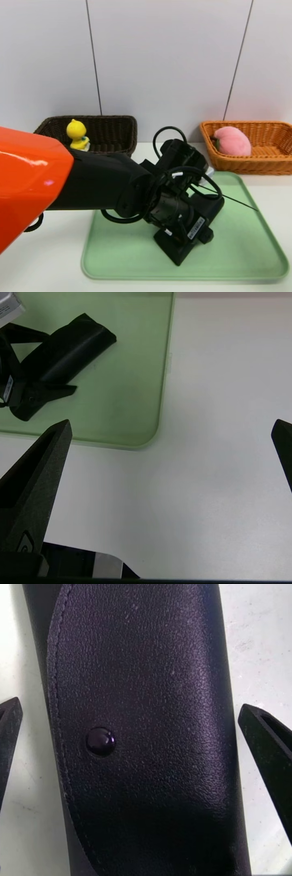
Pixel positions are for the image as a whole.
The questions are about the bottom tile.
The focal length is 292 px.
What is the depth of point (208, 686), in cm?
8.4
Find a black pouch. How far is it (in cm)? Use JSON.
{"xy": [146, 671], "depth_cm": 8.5}
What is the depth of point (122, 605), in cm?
8.3
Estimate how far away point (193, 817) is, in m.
0.087
